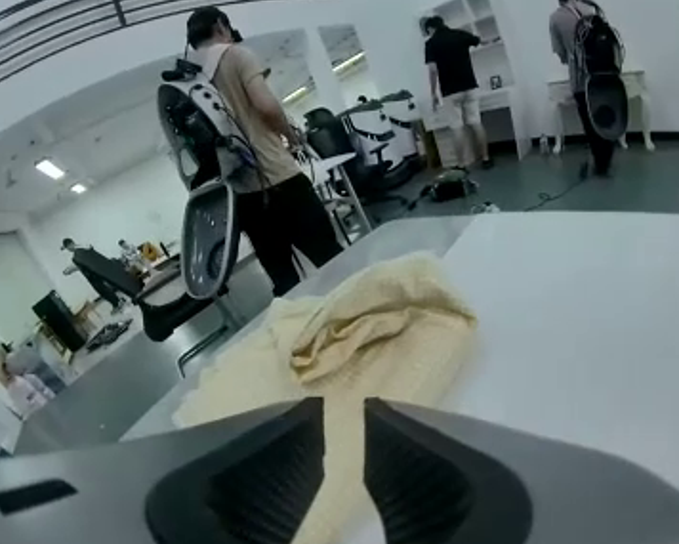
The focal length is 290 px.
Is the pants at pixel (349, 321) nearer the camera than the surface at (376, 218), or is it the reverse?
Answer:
pants at pixel (349, 321)
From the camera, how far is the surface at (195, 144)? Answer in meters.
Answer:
1.08
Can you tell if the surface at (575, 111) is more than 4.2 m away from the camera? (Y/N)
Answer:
N
